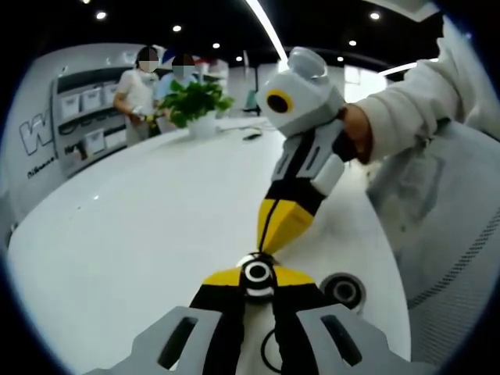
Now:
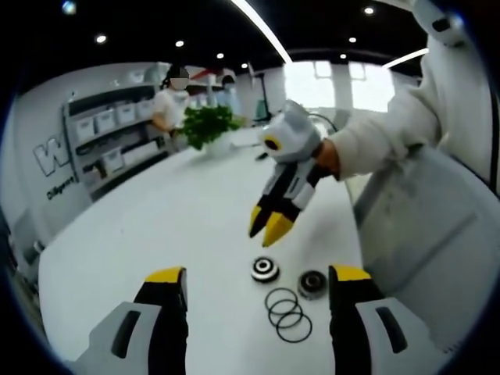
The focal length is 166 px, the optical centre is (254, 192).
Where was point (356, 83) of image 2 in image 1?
[350, 86]
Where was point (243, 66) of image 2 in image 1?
[237, 58]
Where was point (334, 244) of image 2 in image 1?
[356, 237]
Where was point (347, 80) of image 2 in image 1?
[341, 82]
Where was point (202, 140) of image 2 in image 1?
[186, 117]
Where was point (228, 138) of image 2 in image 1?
[214, 122]
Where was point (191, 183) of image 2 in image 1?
[167, 160]
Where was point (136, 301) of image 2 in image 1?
on the gripper
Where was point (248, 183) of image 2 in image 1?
[234, 161]
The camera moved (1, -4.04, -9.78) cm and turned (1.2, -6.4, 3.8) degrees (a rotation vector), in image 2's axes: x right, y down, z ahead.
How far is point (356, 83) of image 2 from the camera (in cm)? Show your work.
In image 1: (350, 86)
Lens distortion: too large to triangulate
Estimated depth: about 351.0 cm
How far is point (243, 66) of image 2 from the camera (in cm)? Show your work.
In image 1: (237, 58)
Lens distortion: too large to triangulate
Estimated depth: about 418.7 cm
